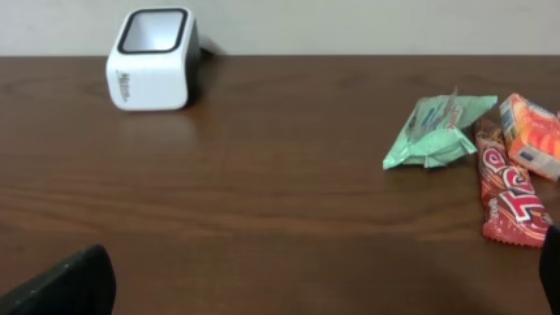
Tell me the distance from the viewpoint to the white scanner. I need it in millimetres. -> 460 millimeters
whats the distance gripper tips -> the small packet at pixel <533, 128>
I need it in millimetres. -> 334 millimeters
teleop check: sideways distance from claw to the white scanner? I need it in millimetres. -> 180 millimeters to the left
Relative to the gripper, how far over to the left or right is the teal packet at pixel <431, 142>? I need it in millimetres. -> 99 millimeters to the right
